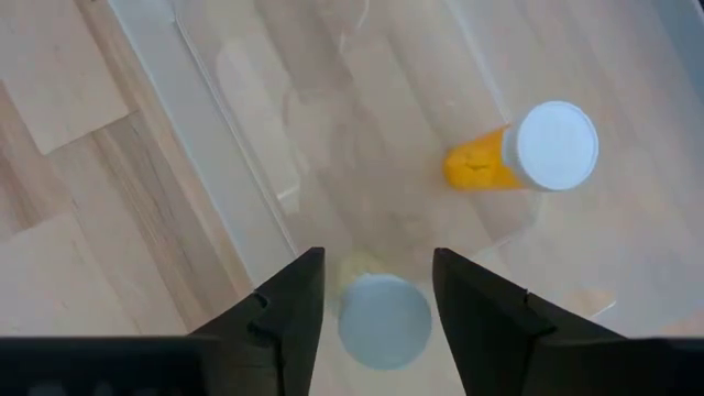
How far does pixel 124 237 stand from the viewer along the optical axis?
16.0 centimetres

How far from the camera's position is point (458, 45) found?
0.172m

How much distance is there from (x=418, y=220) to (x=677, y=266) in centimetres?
13.5

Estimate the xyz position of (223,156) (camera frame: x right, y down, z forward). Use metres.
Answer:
(-0.058, -0.020, 0.163)

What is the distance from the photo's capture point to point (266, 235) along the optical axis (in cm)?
16.4

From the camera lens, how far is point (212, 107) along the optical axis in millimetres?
163

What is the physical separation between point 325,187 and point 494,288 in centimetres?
10.0

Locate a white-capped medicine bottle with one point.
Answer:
[383, 319]

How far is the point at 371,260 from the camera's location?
164 millimetres

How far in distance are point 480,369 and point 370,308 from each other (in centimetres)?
2.8

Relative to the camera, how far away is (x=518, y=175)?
0.102 metres

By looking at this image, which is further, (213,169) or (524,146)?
(213,169)

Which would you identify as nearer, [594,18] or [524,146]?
[524,146]

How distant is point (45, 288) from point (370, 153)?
6.21 inches

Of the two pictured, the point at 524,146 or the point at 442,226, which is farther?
the point at 442,226

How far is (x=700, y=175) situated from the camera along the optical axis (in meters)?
0.179

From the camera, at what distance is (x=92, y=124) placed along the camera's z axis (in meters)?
0.160

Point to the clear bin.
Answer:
[238,188]

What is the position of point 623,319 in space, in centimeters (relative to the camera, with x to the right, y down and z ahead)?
(13.6, 5.9, 17.5)
